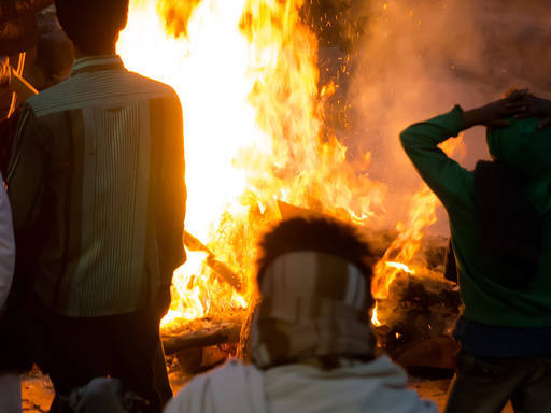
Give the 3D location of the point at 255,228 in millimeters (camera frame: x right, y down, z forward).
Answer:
(-152, 166, 7692)

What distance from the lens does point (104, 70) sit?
377 cm

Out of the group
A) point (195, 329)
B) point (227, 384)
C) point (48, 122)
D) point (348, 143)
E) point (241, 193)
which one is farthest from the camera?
point (348, 143)

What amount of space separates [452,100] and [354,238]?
481 inches

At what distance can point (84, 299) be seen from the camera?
12.2 ft

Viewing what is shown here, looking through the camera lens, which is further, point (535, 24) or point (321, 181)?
point (535, 24)

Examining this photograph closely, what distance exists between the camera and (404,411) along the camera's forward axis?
2097 mm

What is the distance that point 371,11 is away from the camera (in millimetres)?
14091

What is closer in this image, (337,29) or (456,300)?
(456,300)

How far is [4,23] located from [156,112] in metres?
3.49

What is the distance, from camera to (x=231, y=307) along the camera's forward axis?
7.62 m

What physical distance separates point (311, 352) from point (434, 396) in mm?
4565

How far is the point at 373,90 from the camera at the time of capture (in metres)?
13.9

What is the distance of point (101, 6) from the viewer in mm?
3747

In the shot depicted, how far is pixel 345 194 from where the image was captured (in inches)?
356

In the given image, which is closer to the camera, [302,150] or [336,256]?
[336,256]

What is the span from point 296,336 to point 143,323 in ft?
6.06

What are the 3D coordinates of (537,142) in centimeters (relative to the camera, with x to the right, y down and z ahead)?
(99, -25, 396)

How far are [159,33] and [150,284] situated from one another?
615 centimetres

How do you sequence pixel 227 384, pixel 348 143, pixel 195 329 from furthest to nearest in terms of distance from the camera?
pixel 348 143
pixel 195 329
pixel 227 384

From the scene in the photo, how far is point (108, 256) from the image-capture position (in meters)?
3.74

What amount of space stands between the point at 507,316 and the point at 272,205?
4000mm

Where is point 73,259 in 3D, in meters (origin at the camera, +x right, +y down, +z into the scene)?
(-0.75, 0.20, 3.72)
